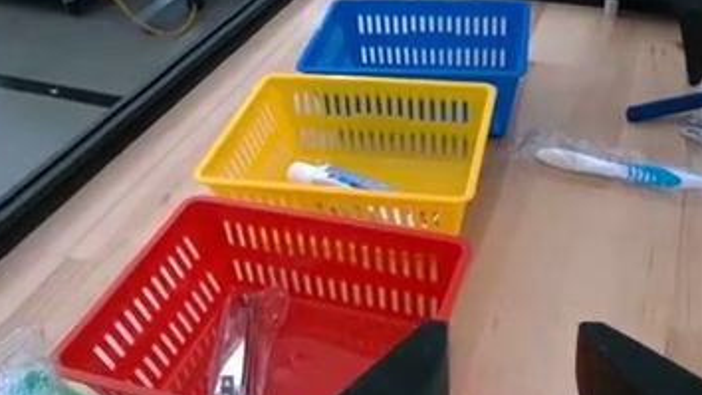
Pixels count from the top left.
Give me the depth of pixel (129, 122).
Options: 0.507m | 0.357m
0.507m
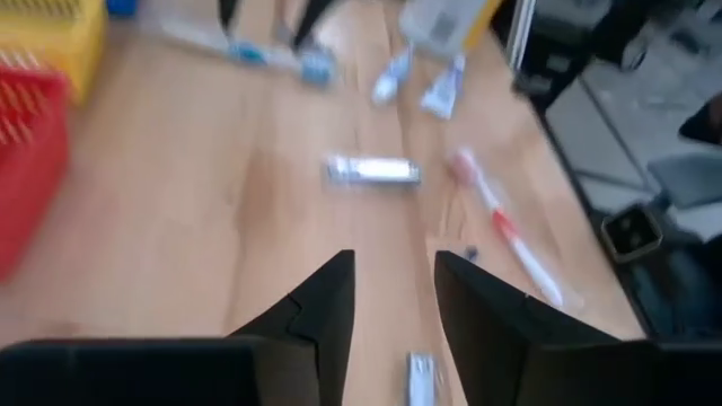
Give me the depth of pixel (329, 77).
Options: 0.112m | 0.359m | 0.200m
0.359m
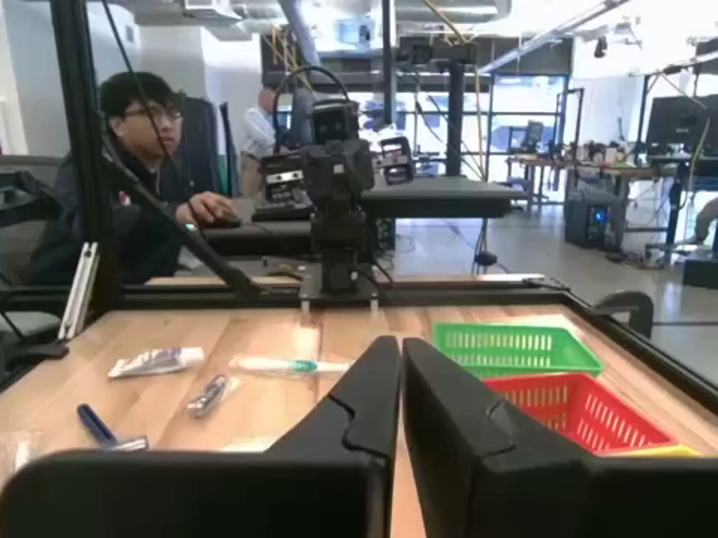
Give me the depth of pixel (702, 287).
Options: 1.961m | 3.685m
3.685m
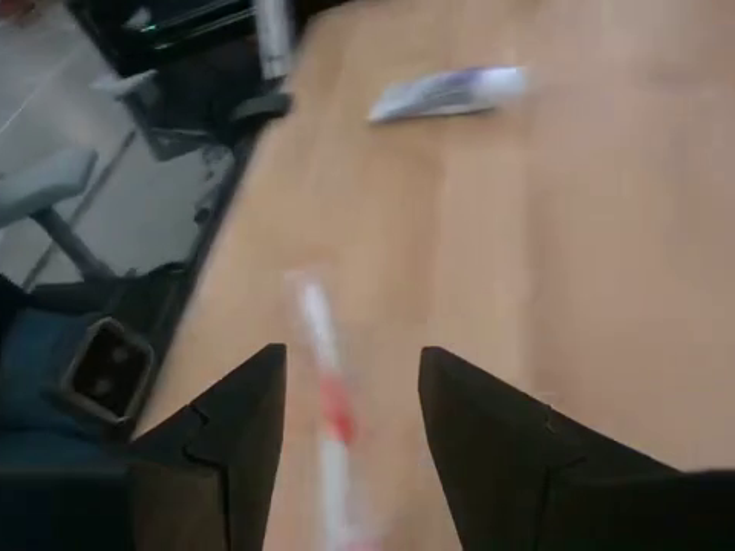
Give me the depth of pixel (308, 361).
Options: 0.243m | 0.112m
0.243m
